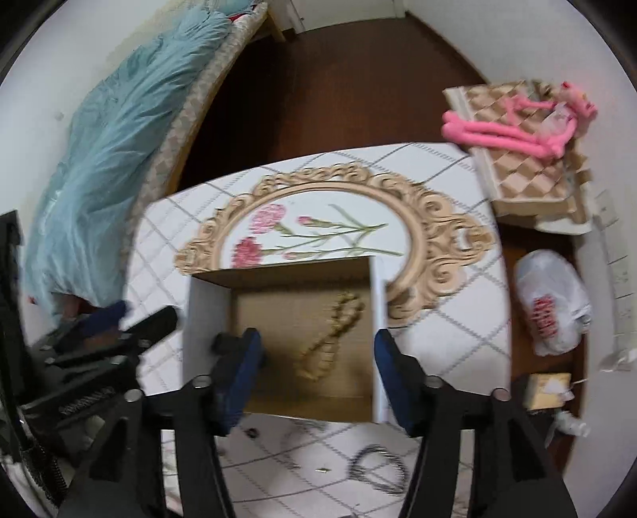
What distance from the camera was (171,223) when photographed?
35.2cm

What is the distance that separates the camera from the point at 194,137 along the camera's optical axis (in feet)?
1.95

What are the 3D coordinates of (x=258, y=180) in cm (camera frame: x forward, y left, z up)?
(31.4, 8.0, 12.3)

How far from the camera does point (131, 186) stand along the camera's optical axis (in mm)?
389

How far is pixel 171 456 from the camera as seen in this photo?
0.809 feet

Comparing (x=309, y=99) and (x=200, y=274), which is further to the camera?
(x=309, y=99)

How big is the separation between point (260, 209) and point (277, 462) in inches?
12.01

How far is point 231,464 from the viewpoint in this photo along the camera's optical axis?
0.727 ft

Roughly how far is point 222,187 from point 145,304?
22.7 centimetres

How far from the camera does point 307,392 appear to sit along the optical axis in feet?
0.73

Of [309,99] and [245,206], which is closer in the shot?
[245,206]

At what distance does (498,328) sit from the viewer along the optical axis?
0.18m

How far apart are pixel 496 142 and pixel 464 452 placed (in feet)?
2.13

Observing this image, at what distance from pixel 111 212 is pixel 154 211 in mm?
97

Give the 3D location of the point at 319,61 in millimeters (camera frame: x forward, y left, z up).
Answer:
(1075, -13, 1251)

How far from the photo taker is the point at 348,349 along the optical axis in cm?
22.3

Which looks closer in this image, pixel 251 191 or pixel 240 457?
pixel 240 457
